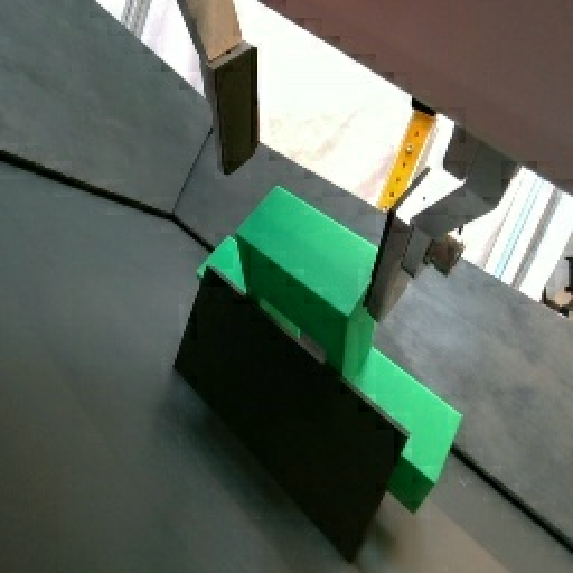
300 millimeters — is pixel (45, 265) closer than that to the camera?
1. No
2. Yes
2.
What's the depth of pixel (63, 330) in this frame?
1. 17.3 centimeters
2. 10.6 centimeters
1.
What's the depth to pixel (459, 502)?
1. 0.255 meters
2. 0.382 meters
1.
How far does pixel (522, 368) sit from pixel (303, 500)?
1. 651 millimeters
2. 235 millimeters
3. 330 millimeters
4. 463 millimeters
3.
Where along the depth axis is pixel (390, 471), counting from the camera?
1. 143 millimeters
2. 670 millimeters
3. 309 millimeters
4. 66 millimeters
1.
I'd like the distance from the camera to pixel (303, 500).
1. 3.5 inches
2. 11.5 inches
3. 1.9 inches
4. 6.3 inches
4.
